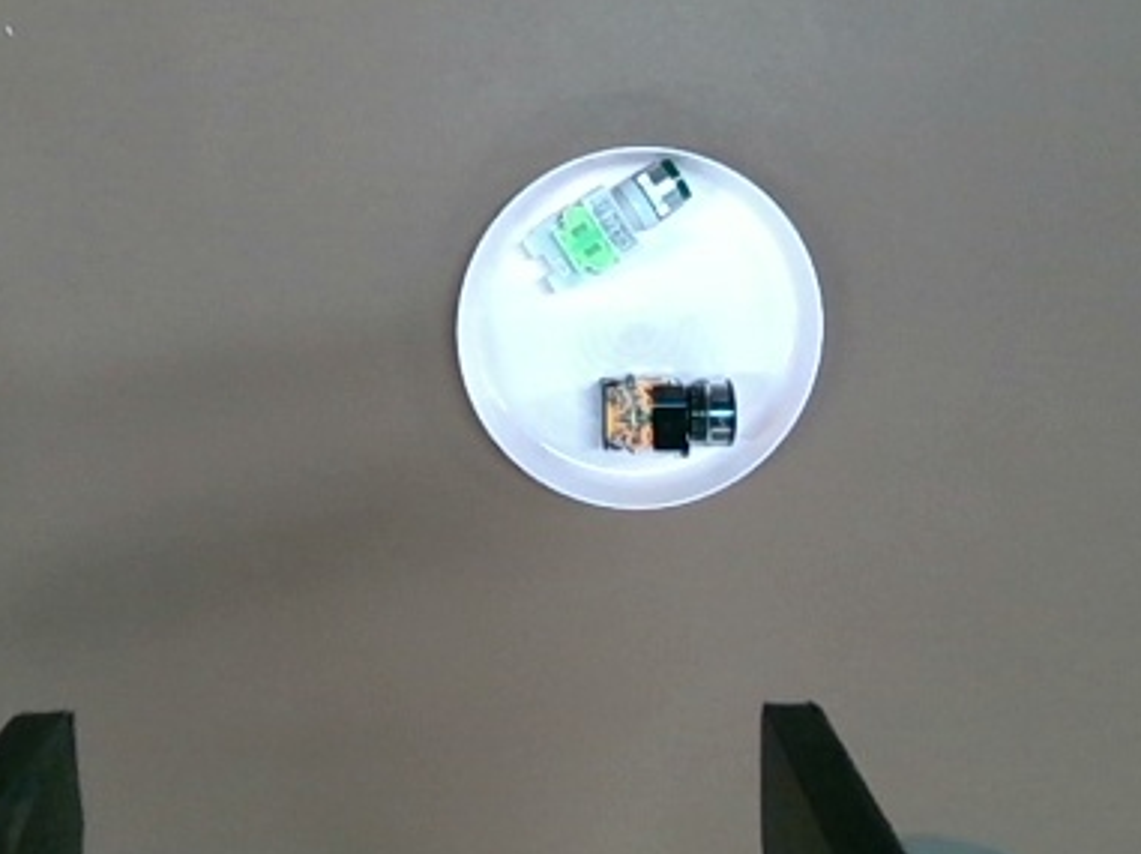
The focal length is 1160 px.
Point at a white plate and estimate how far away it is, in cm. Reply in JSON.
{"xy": [717, 295], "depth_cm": 59.5}
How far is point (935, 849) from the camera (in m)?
0.63
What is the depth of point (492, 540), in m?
0.61
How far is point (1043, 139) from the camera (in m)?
0.59
